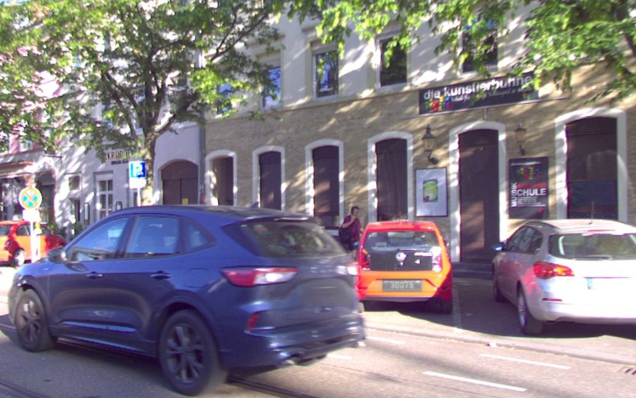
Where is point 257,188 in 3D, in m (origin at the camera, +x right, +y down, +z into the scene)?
(-2.00, -0.34, 19.39)

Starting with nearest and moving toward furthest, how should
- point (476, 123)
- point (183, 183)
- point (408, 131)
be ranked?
point (476, 123) → point (408, 131) → point (183, 183)

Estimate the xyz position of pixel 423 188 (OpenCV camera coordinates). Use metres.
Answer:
(2.73, -0.26, 15.89)

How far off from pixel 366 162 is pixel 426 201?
7.06 feet

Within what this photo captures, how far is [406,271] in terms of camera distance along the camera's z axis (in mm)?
4970

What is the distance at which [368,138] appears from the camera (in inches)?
663

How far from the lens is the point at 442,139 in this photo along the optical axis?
15.6 m

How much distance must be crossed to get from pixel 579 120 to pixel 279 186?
8547mm

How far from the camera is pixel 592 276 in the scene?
7462mm

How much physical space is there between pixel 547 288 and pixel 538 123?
7435 millimetres

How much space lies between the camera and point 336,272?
4355 millimetres

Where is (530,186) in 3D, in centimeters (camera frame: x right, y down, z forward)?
(490, -28, 1434)

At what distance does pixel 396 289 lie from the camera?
4835 millimetres

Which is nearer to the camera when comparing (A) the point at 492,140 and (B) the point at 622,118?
(B) the point at 622,118

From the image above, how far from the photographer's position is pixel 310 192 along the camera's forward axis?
59.4 feet

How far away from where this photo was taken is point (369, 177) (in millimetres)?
16831

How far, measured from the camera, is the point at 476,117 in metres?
15.1

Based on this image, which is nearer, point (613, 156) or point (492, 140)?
point (613, 156)

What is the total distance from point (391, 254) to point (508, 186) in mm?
10338

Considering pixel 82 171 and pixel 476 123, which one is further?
pixel 82 171

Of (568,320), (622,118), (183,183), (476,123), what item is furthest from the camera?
(183,183)

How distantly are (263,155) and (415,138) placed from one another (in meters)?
5.38

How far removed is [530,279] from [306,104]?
36.9 feet
